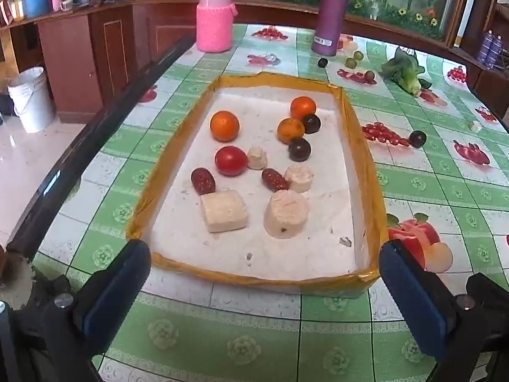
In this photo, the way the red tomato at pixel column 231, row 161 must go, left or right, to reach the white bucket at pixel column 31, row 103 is left.
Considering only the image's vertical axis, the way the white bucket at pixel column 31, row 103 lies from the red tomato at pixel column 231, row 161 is up.
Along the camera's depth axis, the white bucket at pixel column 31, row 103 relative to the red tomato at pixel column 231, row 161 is farther.
